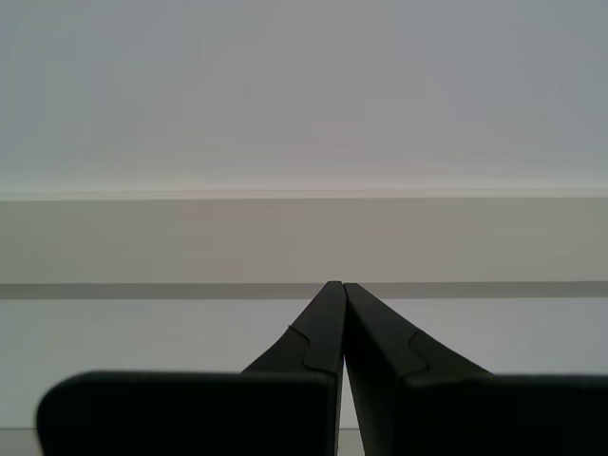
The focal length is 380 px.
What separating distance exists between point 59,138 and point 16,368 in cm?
27.7

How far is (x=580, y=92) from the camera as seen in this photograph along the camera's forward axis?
327 millimetres

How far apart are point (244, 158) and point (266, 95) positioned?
0.200 feet

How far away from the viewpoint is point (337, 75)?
0.329 meters

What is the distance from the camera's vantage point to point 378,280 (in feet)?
1.251

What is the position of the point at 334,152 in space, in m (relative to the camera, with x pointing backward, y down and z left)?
(-0.351, -0.069, -0.029)

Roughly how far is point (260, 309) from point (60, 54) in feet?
0.998

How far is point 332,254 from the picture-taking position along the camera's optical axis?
14.72 inches

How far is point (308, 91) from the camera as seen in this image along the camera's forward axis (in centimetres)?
33.4

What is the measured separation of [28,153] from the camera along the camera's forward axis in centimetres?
36.1

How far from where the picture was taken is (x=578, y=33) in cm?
31.2

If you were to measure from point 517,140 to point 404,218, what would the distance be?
124mm

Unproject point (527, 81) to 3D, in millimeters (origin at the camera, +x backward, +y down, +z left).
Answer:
(-325, -127, -197)

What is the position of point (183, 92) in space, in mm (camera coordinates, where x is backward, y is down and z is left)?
(-337, -121, 109)

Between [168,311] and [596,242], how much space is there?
449 mm

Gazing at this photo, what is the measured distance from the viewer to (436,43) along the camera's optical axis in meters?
0.317

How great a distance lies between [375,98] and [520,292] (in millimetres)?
247

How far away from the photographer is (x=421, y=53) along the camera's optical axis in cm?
32.1
